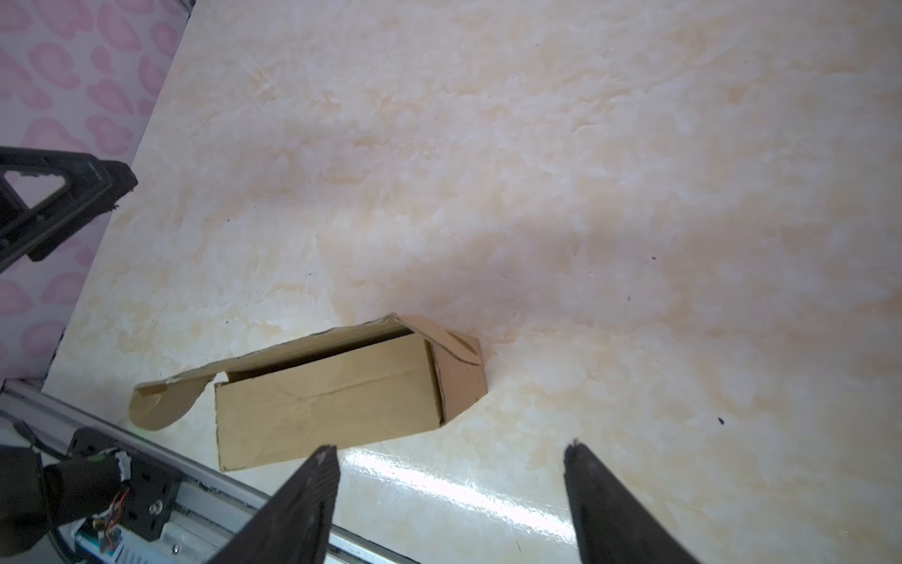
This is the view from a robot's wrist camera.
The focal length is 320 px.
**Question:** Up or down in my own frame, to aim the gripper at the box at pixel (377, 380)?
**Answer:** down

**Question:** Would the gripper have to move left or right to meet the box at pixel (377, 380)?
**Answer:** left

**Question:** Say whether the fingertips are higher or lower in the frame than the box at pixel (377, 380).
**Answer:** lower

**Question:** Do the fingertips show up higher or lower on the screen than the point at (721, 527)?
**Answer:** higher

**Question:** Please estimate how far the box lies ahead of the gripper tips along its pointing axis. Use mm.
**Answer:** 73

